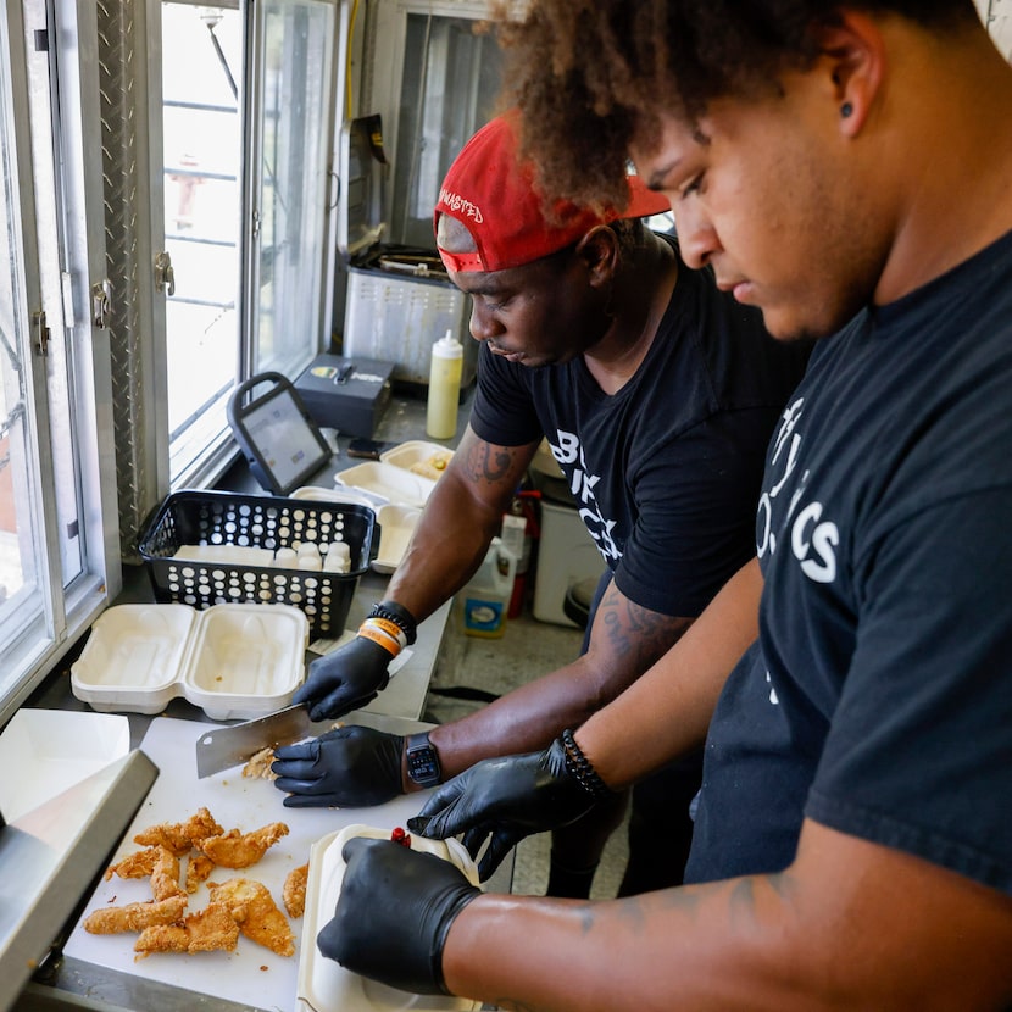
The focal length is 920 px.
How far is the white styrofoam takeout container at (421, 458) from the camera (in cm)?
282.4
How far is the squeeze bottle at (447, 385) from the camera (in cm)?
302.1
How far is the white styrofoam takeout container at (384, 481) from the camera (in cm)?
265.2
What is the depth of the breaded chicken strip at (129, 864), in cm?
128.3
